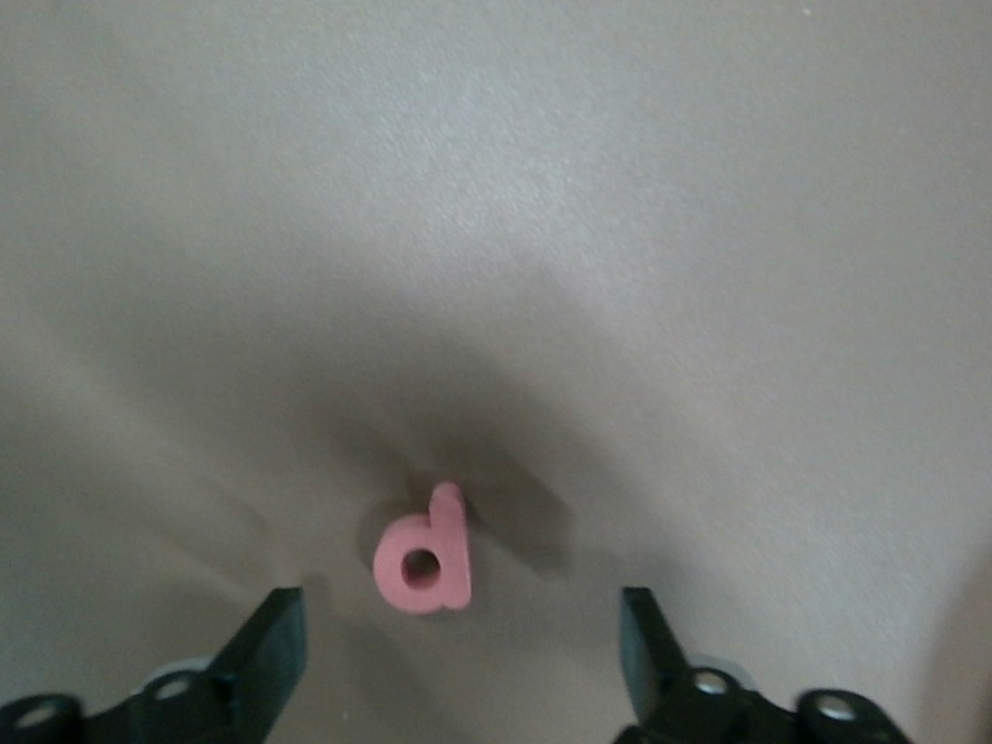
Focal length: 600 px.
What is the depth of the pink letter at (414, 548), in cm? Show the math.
Actual span ~ 2.4 cm
Endpoints: (375, 552), (466, 545)
Span in pixels = sqrt((466 - 375)**2 + (552 - 545)**2) = 91 px
Distance = focal length * actual span / span in pixels = 600 * 2.4 / 91 = 15.8 cm
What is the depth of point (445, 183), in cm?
14.8
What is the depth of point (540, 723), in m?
0.175
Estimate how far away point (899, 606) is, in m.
0.174
